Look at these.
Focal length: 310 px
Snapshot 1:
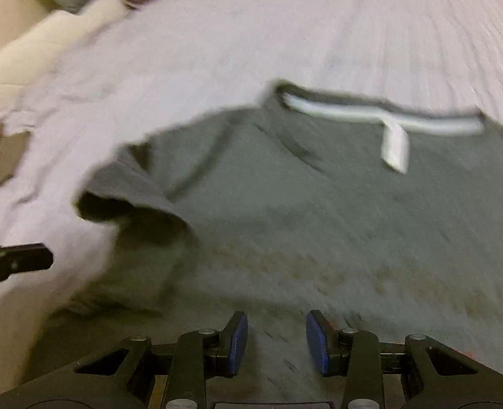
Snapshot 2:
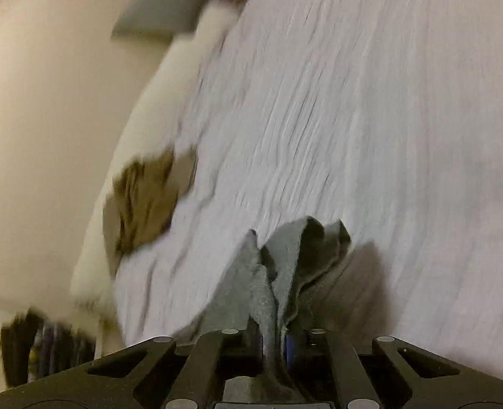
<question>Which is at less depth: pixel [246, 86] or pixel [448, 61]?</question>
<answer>Pixel [448, 61]</answer>
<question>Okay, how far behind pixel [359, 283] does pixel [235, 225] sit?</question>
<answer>23.3 cm</answer>
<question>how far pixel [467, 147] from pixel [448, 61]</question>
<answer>8.8 cm</answer>
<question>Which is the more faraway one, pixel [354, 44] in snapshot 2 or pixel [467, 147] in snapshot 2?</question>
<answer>Pixel [354, 44] in snapshot 2</answer>
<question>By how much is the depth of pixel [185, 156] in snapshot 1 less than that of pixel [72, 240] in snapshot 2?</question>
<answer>93.0 cm</answer>
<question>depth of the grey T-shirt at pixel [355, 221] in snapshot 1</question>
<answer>20.1 cm</answer>
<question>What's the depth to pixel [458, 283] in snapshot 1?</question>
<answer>15.3 cm</answer>
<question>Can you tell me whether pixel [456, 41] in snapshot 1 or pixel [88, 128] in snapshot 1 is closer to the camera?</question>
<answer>Pixel [456, 41] in snapshot 1</answer>
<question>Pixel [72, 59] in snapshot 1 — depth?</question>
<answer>82.6 cm</answer>
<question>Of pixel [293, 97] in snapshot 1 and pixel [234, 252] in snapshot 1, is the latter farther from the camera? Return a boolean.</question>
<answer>False</answer>
